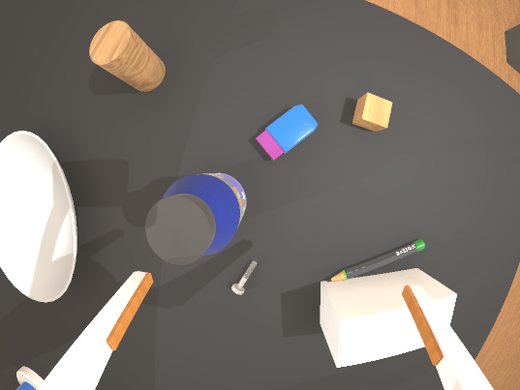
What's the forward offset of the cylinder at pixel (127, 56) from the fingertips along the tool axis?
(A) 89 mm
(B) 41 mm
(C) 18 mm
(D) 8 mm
(A) 89 mm
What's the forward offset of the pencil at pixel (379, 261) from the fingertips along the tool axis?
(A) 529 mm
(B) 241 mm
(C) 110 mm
(C) 110 mm
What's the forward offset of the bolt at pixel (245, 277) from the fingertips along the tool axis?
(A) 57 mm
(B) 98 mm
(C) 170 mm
(B) 98 mm
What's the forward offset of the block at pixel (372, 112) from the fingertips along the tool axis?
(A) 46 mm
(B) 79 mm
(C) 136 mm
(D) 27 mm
(C) 136 mm
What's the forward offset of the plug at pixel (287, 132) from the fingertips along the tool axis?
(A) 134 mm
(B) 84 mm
(A) 134 mm
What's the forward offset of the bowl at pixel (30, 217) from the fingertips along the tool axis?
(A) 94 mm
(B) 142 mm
(A) 94 mm
